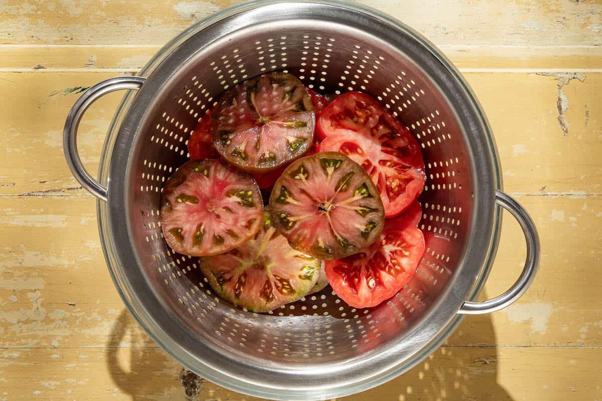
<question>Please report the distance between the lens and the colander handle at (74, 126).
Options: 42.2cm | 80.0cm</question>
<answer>42.2cm</answer>
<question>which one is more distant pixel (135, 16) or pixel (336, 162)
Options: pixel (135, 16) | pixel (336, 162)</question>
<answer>pixel (135, 16)</answer>
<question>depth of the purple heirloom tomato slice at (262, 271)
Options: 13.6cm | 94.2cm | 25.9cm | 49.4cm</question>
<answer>49.4cm</answer>
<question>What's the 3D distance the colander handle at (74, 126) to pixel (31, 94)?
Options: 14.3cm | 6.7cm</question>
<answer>14.3cm</answer>
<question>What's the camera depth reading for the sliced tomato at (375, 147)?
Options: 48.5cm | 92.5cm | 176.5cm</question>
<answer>48.5cm</answer>
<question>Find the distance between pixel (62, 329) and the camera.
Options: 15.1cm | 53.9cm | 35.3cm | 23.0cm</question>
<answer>53.9cm</answer>
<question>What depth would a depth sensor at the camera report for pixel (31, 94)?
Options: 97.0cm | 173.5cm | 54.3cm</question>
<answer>54.3cm</answer>
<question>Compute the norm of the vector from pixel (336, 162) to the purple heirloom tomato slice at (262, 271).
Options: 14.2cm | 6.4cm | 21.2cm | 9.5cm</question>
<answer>9.5cm</answer>
